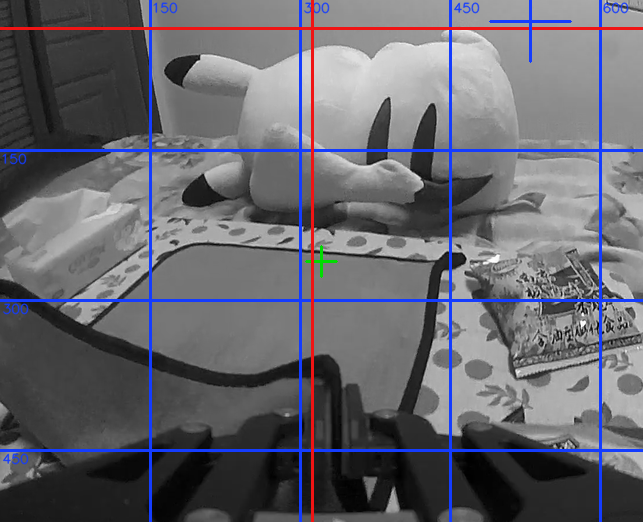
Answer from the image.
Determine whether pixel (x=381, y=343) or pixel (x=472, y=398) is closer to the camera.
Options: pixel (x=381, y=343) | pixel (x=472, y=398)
pixel (x=472, y=398)

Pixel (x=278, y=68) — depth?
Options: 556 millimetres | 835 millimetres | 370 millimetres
556 millimetres

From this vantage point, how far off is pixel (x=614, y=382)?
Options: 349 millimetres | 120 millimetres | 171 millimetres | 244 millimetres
244 millimetres

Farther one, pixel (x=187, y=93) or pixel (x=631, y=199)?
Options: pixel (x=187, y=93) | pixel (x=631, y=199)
pixel (x=187, y=93)

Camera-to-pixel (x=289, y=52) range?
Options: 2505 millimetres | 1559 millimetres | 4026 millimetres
1559 millimetres

